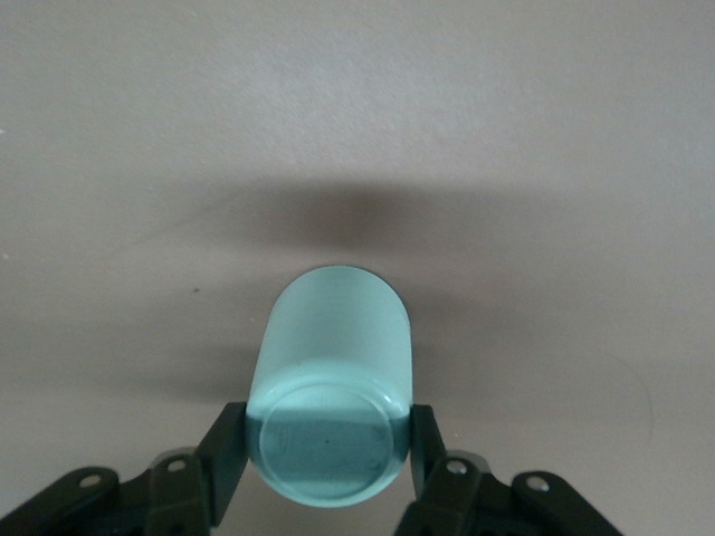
Query: Please tell me whether the point at column 51, row 499 or the point at column 589, row 87 is farther from the camera.
Result: point at column 589, row 87
Query: At what distance from the camera does the point at column 48, row 168 appear, in inches? Just the number.
Result: 7.8
Query: From this vantage point, how far off is the point at column 27, row 449, in inches? Just the number.
Result: 9.2
Query: i need the depth for the point at column 579, row 229
(in inches) Just the number.
Result: 8.1
Query: Distance between the point at column 589, row 87 and the point at column 48, row 168 please
(in inches) Just the number.
Result: 9.7
Query: Please report the distance between the lens and the point at column 525, row 76. (in inches) Just the number.
Result: 7.4
